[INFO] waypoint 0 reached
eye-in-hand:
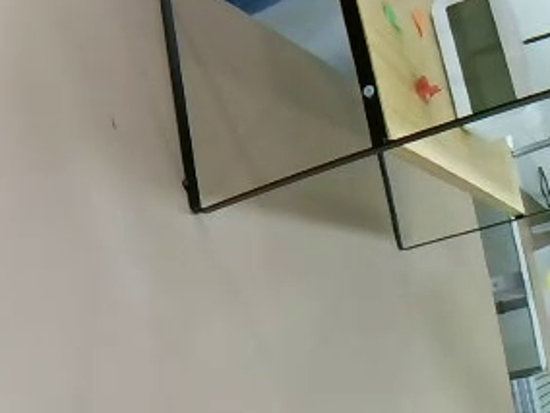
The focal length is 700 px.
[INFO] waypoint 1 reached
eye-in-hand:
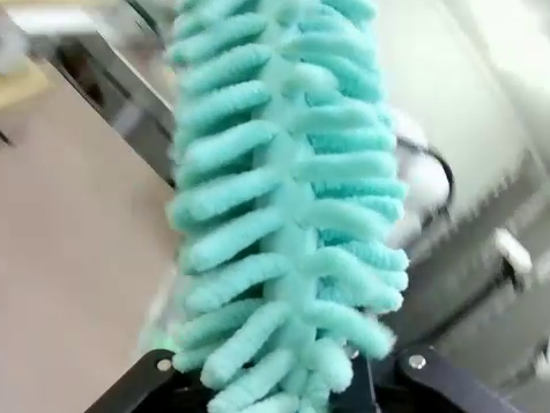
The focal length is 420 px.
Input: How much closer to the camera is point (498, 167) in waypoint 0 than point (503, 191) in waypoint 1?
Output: 279.3cm
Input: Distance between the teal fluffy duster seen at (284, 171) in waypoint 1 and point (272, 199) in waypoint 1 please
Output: around 0.7cm
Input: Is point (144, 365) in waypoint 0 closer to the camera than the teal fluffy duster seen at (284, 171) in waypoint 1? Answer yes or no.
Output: no
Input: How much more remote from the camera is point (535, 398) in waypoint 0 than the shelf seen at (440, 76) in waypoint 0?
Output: around 138.1cm
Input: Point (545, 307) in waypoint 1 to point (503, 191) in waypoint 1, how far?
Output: around 139.9cm
